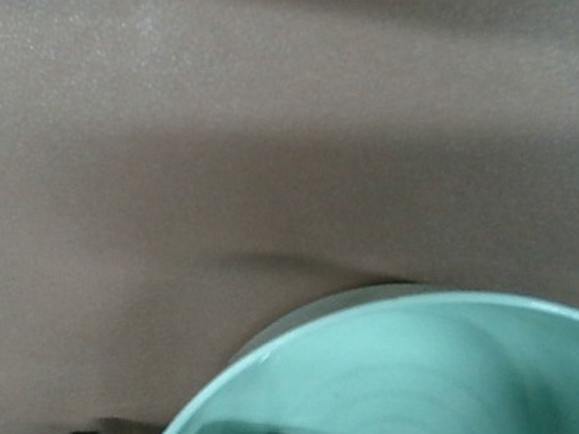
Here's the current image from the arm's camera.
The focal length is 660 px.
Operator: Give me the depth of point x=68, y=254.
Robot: Approx. 148mm.
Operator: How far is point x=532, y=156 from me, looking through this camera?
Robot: Approx. 151mm.
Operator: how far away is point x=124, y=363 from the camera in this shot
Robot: Approx. 153mm.
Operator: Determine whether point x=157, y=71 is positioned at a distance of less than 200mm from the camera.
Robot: Yes.
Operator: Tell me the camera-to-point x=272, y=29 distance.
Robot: Approx. 143mm.
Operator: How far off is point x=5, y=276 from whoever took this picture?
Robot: Approx. 148mm.
